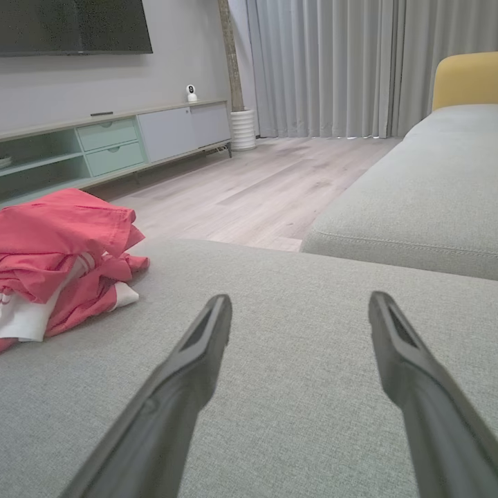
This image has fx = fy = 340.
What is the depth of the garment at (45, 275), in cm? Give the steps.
True size ≈ 14.5 cm
Edges: (22, 204), (63, 330)
Size in pixels = sqrt((63 - 22)^2 + (330 - 204)^2) = 133 px
Distance = focal length * true size / size in pixels = 340 * 14.5 / 133 = 37.1 cm
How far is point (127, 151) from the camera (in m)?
2.27
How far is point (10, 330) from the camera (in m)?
0.35
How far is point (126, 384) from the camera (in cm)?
29.8
